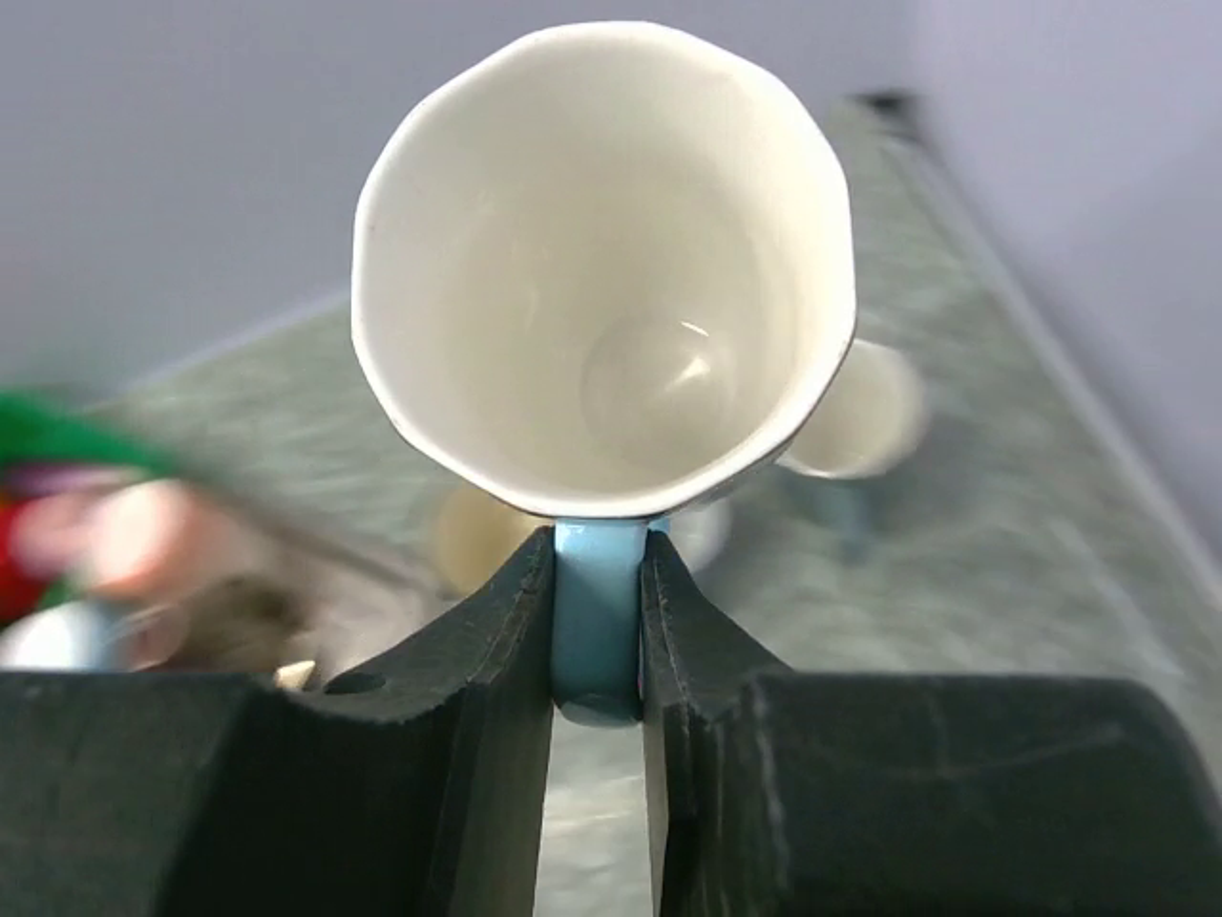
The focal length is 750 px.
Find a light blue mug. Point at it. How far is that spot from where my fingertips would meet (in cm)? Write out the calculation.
Where the fingertips would meet: pixel (598, 548), depth ≈ 14.9 cm
Light blue mug: pixel (604, 306), depth ≈ 15.8 cm
Ahead = object depth − fingertip depth = 15.8 − 14.9 = 0.9 cm
Right of the fingertips ≈ 0.1 cm
Down from the fingertips ≈ -5.0 cm
Distance = √(ahead² + right² + down²) = √(0.9² + 0.1² + (-5.0)²) = 5.1 cm
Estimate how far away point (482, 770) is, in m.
0.067
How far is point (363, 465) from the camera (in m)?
0.592
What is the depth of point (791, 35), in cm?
56.8
